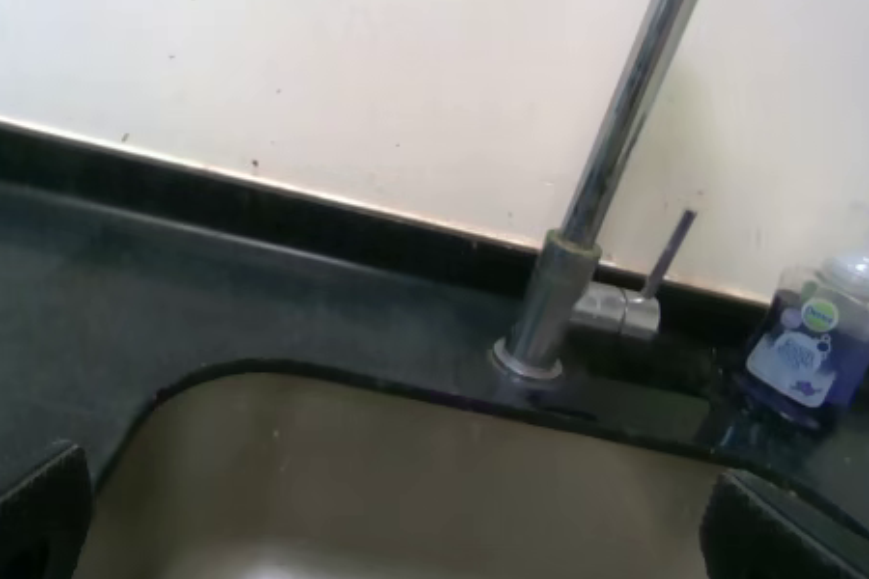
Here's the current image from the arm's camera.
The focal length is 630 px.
how far do I still have to push forward to be even with the faucet
In centimetres, please. Round it. Reply in plain English.
28 centimeters more.
Determine if the faucet is positioned left of the end effector.
nope
